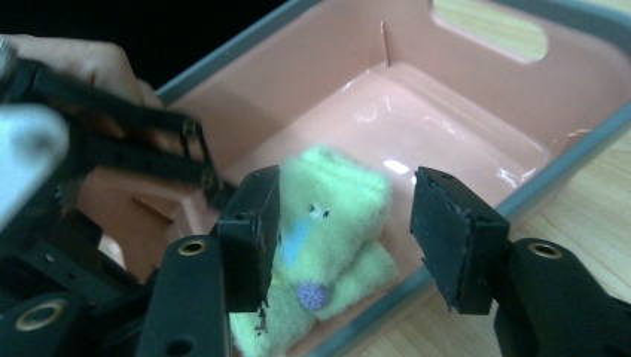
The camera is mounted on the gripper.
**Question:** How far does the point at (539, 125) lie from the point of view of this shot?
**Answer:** Roughly 194 millimetres from the viewpoint.

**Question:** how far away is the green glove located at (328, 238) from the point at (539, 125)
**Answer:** Roughly 146 millimetres.

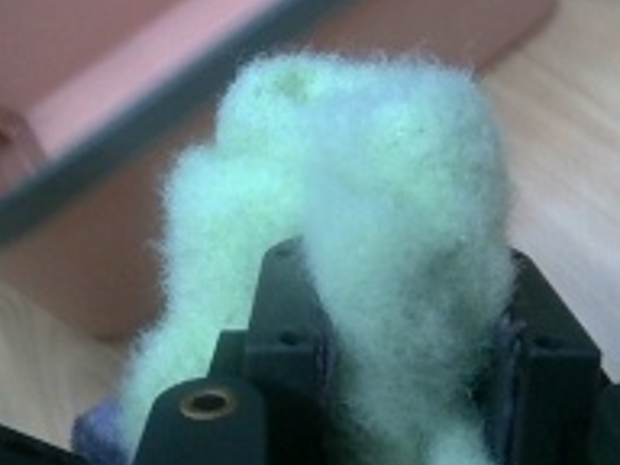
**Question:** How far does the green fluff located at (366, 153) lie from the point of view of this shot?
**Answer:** Roughly 76 millimetres from the viewpoint.

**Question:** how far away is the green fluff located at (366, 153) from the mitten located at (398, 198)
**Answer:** Roughly 6 millimetres.

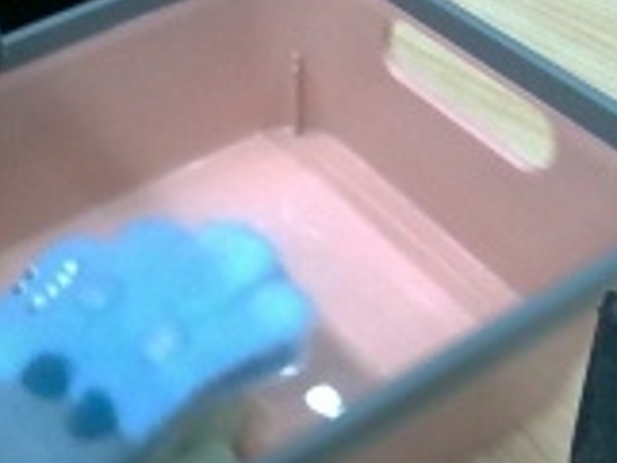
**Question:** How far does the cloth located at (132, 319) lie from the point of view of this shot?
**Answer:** Roughly 220 millimetres from the viewpoint.

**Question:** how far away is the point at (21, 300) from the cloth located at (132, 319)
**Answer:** Roughly 37 millimetres.

